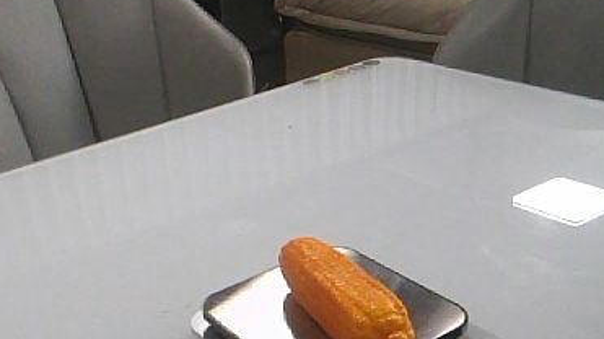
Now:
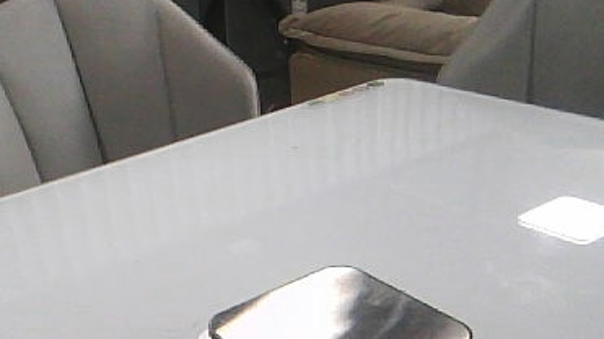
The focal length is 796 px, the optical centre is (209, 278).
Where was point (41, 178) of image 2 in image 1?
[33, 156]
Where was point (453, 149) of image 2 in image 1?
[449, 129]
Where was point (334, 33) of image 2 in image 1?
[330, 11]
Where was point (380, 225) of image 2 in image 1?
[375, 206]
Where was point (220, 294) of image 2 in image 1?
[214, 274]
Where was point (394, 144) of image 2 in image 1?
[390, 124]
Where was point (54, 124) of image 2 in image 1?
[46, 101]
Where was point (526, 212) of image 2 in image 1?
[521, 194]
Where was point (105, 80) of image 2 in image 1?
[97, 57]
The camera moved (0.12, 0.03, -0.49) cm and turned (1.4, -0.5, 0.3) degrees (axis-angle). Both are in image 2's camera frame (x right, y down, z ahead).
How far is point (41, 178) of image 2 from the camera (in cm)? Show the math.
In image 1: (33, 156)
Lens distortion: small
With the camera's turn undone = (33, 156) rotated by (-1.4, 0.5, -0.3) degrees = (40, 177)
Shift in x = 40 - 41 = -1 px, too small to triangulate
Depth by eye ≈ 122.5 cm
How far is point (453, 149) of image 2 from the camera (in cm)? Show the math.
In image 1: (449, 129)
Lens distortion: small
With the camera's turn undone = (449, 129) rotated by (-1.4, 0.5, -0.3) degrees = (455, 147)
Shift in x = 455 - 453 = 2 px, too small to triangulate
Depth by eye ≈ 91.1 cm
